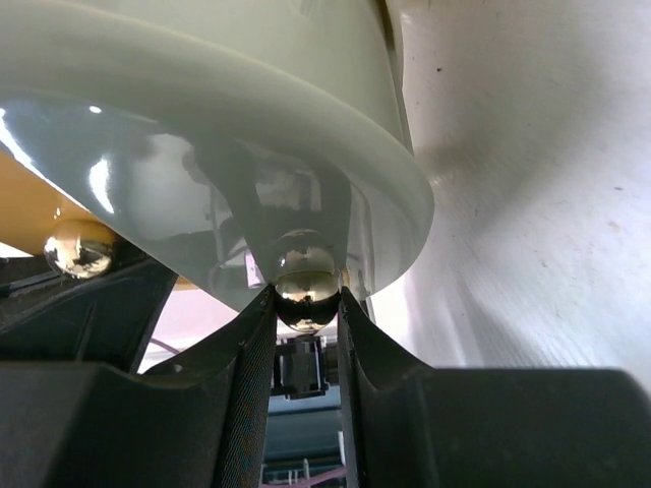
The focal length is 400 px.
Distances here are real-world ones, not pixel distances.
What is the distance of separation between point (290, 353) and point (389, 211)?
465 mm

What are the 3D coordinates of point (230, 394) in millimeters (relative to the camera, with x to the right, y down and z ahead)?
(-17, 26, 71)

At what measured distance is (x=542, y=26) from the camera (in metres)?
0.08

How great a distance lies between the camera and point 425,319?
0.726ft

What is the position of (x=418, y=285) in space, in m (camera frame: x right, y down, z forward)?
(0.054, 0.020, 0.231)

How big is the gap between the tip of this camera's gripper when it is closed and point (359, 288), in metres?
0.02

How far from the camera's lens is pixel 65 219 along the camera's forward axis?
0.14 meters

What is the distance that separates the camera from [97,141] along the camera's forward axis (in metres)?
0.08

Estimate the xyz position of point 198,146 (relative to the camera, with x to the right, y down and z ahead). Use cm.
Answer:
(-2.5, -2.0, 7.9)

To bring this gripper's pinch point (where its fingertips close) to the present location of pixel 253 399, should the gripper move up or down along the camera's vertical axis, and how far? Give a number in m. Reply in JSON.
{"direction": "down", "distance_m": 0.018}

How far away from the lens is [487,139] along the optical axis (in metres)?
0.12

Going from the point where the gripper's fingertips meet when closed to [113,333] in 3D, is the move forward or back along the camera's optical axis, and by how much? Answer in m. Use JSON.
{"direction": "forward", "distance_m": 0.022}

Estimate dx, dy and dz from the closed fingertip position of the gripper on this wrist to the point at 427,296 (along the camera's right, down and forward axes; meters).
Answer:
(0.060, 0.008, 0.061)

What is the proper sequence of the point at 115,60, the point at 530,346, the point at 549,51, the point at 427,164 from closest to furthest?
1. the point at 115,60
2. the point at 549,51
3. the point at 530,346
4. the point at 427,164

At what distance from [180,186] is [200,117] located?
23 mm

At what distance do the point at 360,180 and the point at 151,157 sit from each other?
0.04 metres

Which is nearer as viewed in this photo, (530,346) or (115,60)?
(115,60)

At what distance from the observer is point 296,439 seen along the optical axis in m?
4.36

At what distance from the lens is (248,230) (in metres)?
0.11

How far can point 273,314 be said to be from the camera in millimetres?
126

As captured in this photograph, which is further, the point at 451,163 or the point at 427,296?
the point at 427,296

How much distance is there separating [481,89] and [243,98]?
79 mm

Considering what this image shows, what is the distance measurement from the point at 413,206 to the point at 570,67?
4.5 centimetres

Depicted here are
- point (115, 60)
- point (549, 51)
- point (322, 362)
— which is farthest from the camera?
point (322, 362)

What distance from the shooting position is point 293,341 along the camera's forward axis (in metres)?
0.55

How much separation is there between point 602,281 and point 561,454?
0.05m

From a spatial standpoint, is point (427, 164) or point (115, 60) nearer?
point (115, 60)
